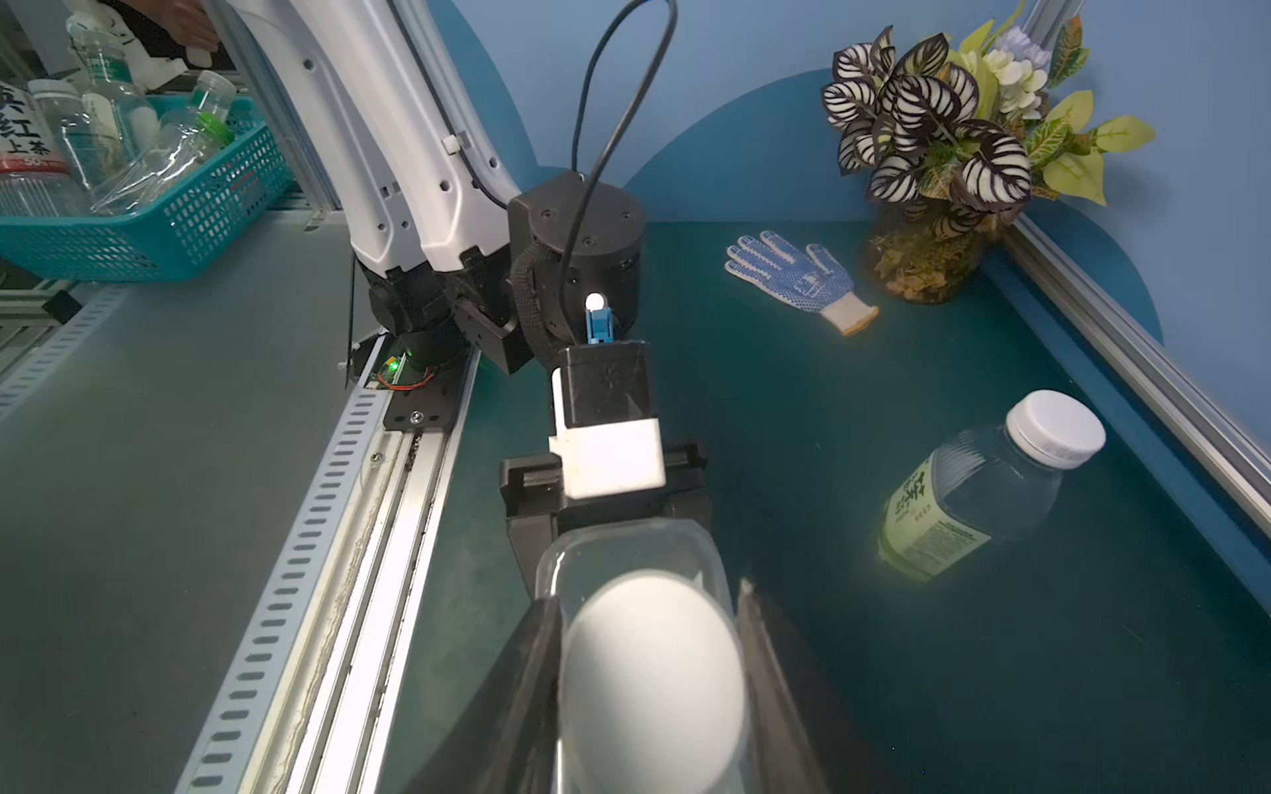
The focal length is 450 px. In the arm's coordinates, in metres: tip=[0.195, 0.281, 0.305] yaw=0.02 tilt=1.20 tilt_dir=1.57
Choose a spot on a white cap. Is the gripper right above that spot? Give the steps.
White cap: at (1052, 425)
Where the gripper would land: (660, 629)
Offset right in the picture ≈ 0.236 m
Offset up in the picture ≈ 0.126 m
Picture right, in the arm's axes = (cos(yaw), sin(yaw)) = (cos(0.02), sin(0.02)) = (1.000, 0.020)
Picture up, in the arm's axes = (-sin(yaw), cos(yaw)) = (-0.020, 1.000)
Move = offset right * picture right + offset up * picture up = 0.236 * (1.000, 0.020) + 0.126 * (-0.020, 1.000) = (0.233, 0.131) m
New position = tip + move = (0.195, 0.281) + (0.233, 0.131) = (0.428, 0.412) m
Length of the move = sqrt(0.233^2 + 0.131^2) = 0.267 m
Lined up (within 0.02 m)? 0.267 >= 0.02, so no
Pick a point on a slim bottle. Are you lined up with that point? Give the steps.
Slim bottle: at (982, 491)
Where the gripper would land: (660, 629)
Offset right in the picture ≈ 0.224 m
Offset up in the picture ≈ 0.118 m
Picture right, in the arm's axes = (cos(yaw), sin(yaw)) = (cos(0.02), sin(0.02)) = (1.000, 0.020)
Picture up, in the arm's axes = (-sin(yaw), cos(yaw)) = (-0.020, 1.000)
Move = offset right * picture right + offset up * picture up = 0.224 * (1.000, 0.020) + 0.118 * (-0.020, 1.000) = (0.222, 0.122) m
New position = tip + move = (0.195, 0.281) + (0.222, 0.122) = (0.417, 0.403) m
Length of the move = sqrt(0.222^2 + 0.122^2) = 0.253 m
Lined up (within 0.02 m)? 0.253 >= 0.02, so no
